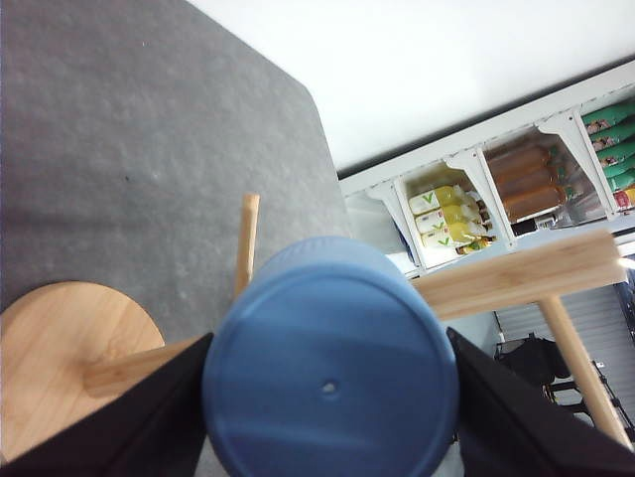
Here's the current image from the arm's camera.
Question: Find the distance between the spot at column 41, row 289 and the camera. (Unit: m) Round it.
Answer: 0.32

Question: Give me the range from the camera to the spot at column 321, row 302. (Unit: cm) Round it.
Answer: 10

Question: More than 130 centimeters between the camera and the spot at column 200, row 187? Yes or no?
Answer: no

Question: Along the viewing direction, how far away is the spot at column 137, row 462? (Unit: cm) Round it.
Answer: 8

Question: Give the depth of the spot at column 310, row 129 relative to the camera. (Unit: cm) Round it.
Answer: 93

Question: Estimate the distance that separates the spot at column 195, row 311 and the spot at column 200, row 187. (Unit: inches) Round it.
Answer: 6

